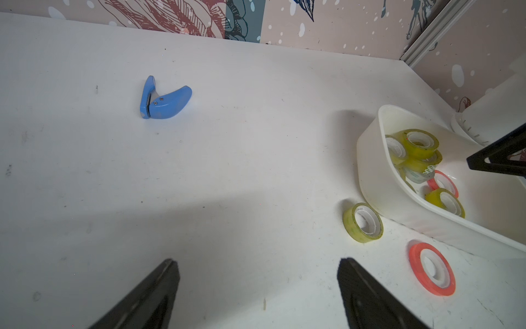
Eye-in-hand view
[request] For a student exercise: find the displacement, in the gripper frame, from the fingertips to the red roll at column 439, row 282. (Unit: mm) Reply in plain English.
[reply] That's 215 mm right, 134 mm down and 73 mm forward.
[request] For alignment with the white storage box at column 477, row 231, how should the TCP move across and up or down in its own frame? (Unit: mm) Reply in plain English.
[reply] To center the white storage box at column 477, row 231 on the tool axis, the gripper moves 227 mm right and 60 mm down.
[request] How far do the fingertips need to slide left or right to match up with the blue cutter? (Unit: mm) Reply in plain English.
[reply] Roughly 121 mm left for the blue cutter.
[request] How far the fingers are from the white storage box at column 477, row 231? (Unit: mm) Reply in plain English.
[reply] Roughly 247 mm.
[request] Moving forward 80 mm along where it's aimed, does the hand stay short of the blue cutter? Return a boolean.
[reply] true
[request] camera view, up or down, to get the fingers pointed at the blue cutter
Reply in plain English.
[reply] That's a move up.
